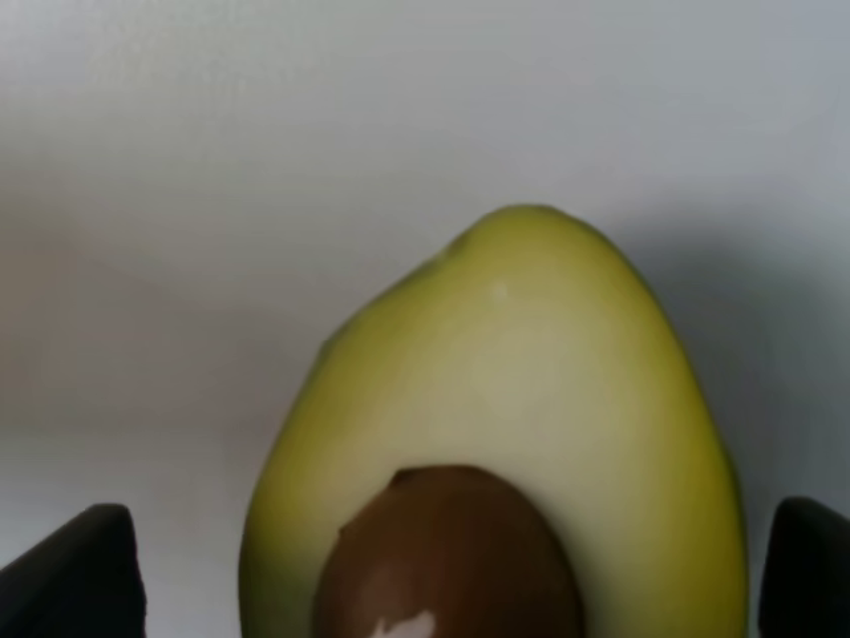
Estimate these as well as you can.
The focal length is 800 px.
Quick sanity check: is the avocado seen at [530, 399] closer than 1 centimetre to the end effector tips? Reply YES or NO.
NO
